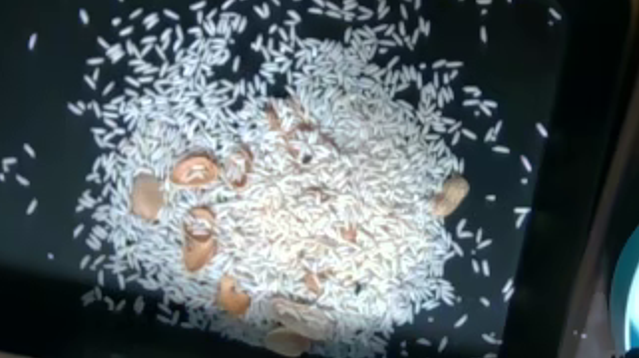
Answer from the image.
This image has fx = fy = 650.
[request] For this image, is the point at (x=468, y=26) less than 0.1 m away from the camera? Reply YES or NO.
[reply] NO
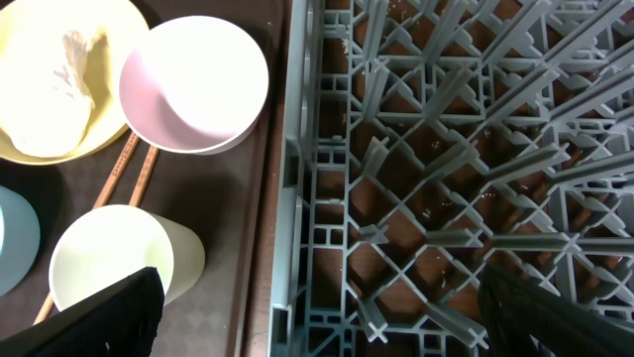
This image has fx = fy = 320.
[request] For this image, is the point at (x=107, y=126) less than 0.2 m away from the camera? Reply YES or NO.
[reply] NO
